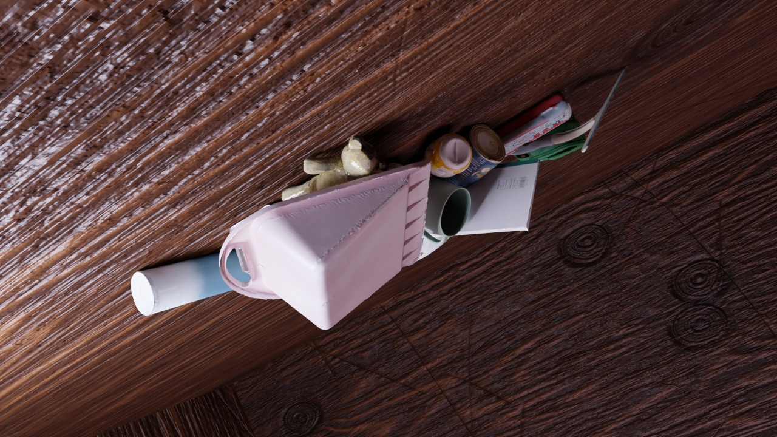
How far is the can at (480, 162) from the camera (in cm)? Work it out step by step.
Opposite edges: (491, 128), (461, 187)
Real size parallel to the image plane ≈ 11.0 cm
Size in the image = √((491 - 461)² + (187 - 128)²) = 66 px
Focal length ≈ 560 px
Distance = focal length × real size / size in the image = 560 × 11.0 / 66 = 93.3 cm
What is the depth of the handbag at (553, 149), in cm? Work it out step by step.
Opposite edges: (517, 160), (576, 118)
Real size parallel to the image plane ≈ 15.2 cm
Size in the image = √((576 - 517)² + (160 - 118)²) = 72 px
Distance = focal length × real size / size in the image = 560 × 15.2 / 72 = 118.2 cm
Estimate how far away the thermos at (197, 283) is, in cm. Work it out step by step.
Opposite edges: (131, 296), (240, 263)
Real size parallel to the image plane ≈ 17.3 cm
Size in the image = √((240 - 131)² + (296 - 263)²) = 114 px
Distance = focal length × real size / size in the image = 560 × 17.3 / 114 = 85.0 cm
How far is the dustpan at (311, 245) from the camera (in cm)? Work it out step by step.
Opposite edges: (218, 265), (427, 204)
Real size parallel to the image plane ≈ 29.7 cm
Size in the image = √((427 - 218)² + (265 - 204)²) = 218 px
Distance = focal length × real size / size in the image = 560 × 29.7 / 218 = 76.3 cm
